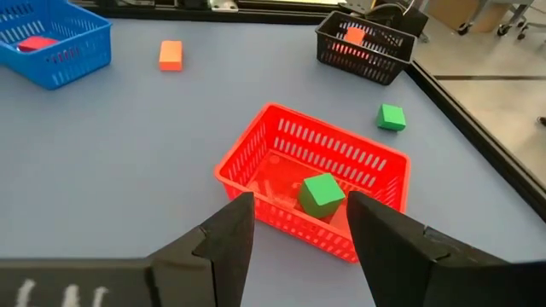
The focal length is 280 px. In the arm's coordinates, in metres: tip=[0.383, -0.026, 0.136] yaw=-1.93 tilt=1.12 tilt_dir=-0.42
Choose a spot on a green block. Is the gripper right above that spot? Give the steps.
Green block: pixel (322, 192)
Spot straight below the gripper: (266, 305)
Gap right in the image ≈ 0.048 m
Gap up in the image ≈ 0.089 m
Image right, in the arm's axes = (cos(yaw), sin(yaw)) = (cos(-1.93), sin(-1.93)) = (-0.352, -0.936)
Image up, in the arm's axes = (-sin(yaw), cos(yaw)) = (0.936, -0.352)
Move = gap right · image right + gap up · image up = 0.048 · (-0.352, -0.936) + 0.089 · (0.936, -0.352) = (0.066, -0.076) m
New position = tip + move = (0.383, -0.026) + (0.066, -0.076) = (0.449, -0.102) m
Distance to move = √(0.066² + (-0.076)²) = 0.101 m
Lined up (within 0.02 m)? 0.101 ≥ 0.02, so no
